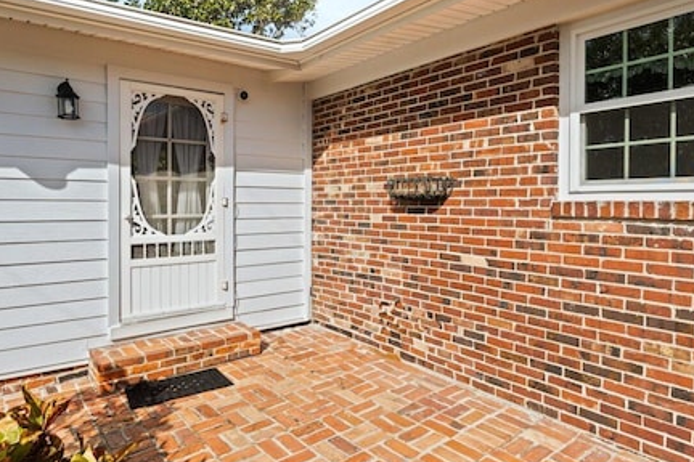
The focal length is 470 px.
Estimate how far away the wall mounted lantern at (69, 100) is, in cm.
367.8
